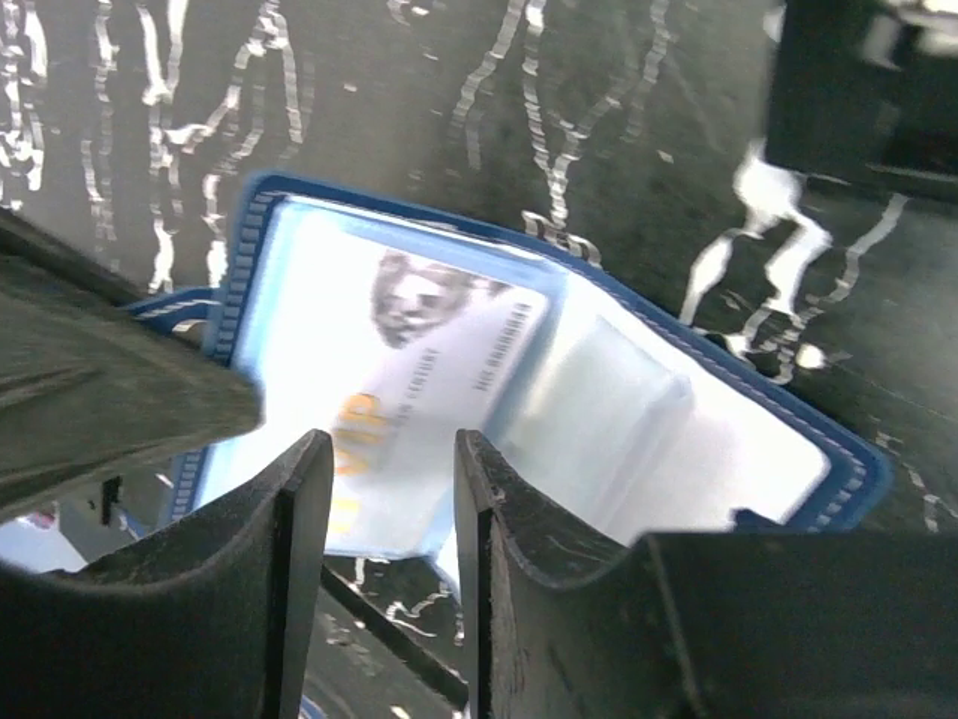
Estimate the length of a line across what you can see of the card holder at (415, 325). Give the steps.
Real size ~ 14.3 cm
Opposite edges: (204, 343), (889, 475)
Size in the image = sqrt((889 - 204)**2 + (475 - 343)**2) = 698 px
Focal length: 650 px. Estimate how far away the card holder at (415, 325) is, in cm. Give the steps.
Distance = focal length * real size / size in the image = 650 * 14.3 / 698 = 13.3 cm
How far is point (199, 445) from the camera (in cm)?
14.3
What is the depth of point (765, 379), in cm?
13.6
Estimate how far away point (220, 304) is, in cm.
13.7
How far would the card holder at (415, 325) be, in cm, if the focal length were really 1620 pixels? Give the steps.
Distance = focal length * real size / size in the image = 1620 * 14.3 / 698 = 33.2 cm
